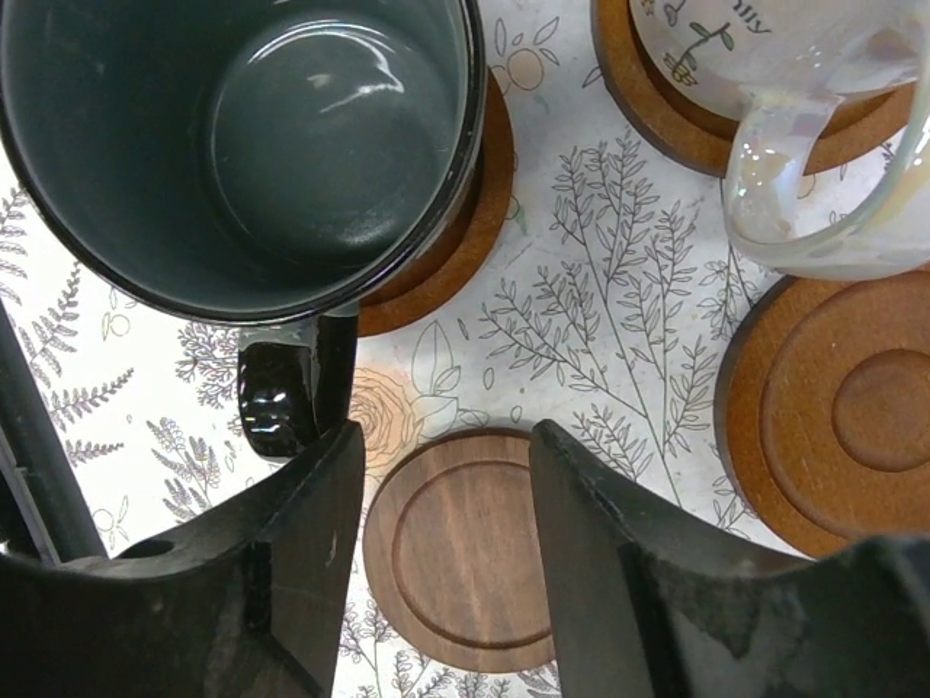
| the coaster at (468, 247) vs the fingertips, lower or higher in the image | higher |
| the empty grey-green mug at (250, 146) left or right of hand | left |
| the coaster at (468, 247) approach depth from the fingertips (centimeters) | 7.1 |
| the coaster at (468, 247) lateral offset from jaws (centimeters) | right: 0.7 |
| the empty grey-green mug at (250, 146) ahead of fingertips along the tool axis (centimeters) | 8.9 |
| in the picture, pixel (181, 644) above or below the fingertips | below |
